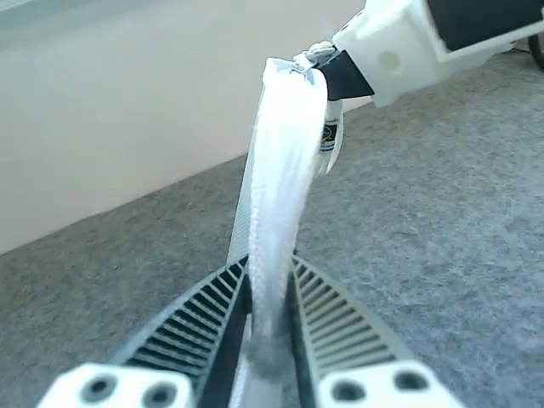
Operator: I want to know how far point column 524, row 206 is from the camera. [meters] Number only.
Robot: 0.331
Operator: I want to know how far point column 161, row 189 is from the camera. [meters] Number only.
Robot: 0.502
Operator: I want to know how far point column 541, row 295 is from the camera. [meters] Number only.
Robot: 0.266
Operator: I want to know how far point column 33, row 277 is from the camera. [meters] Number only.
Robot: 0.418
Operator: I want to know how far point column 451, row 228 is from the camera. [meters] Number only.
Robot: 0.332
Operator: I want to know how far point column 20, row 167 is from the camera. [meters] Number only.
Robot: 0.455
